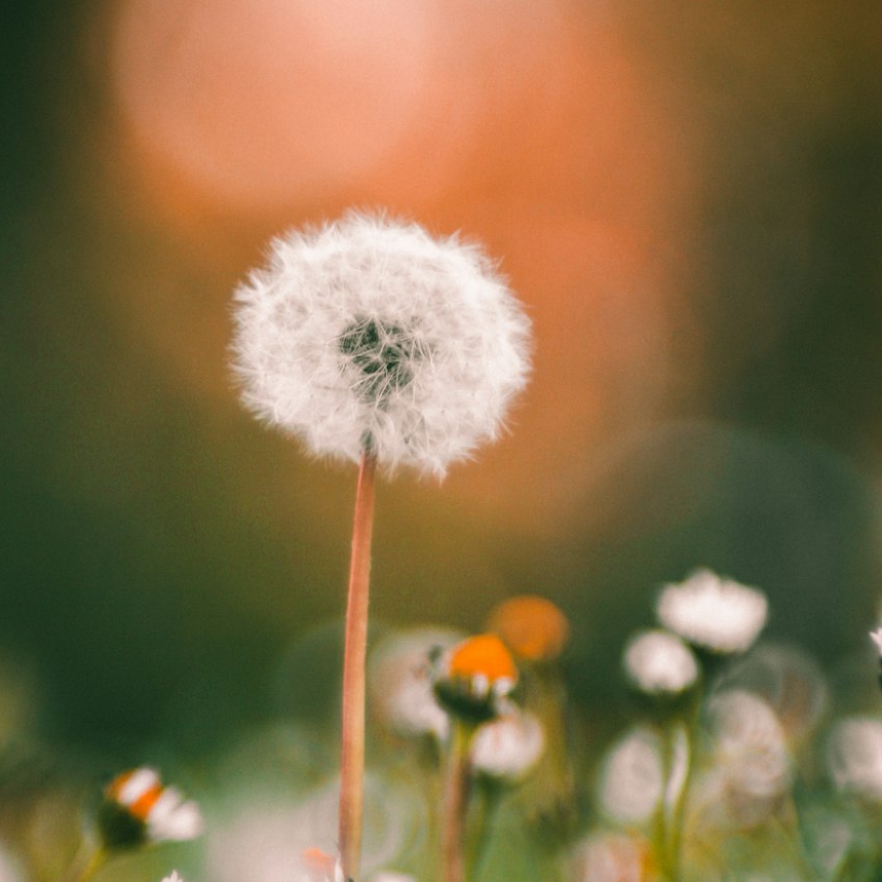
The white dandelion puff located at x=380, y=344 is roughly 45 mm across.
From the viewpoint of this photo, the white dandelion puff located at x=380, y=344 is 190 mm away.
